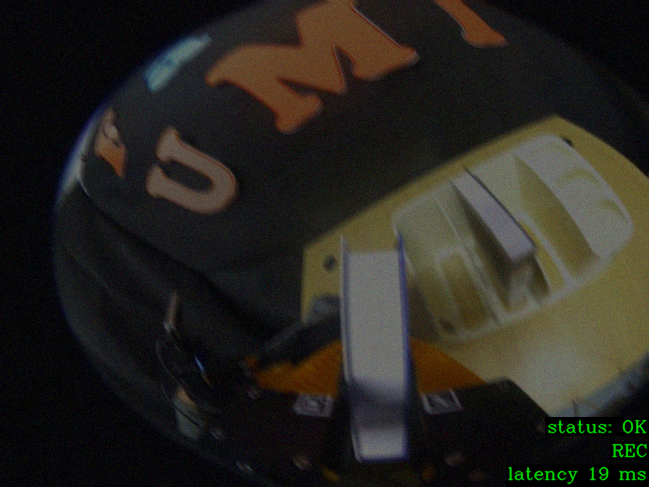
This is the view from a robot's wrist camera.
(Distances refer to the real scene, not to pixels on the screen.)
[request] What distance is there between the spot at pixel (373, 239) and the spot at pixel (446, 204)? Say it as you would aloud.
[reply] thirty-two centimetres
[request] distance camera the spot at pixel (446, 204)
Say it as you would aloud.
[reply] thirty-one centimetres
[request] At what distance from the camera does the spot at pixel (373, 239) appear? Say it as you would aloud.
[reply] sixty-two centimetres
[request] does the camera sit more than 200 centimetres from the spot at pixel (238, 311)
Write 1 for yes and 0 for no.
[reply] 0
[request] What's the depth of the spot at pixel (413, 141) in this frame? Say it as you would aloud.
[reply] forty-five centimetres
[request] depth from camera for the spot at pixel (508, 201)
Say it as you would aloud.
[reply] twenty-nine centimetres
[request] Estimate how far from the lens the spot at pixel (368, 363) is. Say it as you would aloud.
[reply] ten centimetres
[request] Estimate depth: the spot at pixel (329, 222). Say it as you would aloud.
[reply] seventy-four centimetres
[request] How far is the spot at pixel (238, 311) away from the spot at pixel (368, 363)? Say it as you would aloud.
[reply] ninety-four centimetres
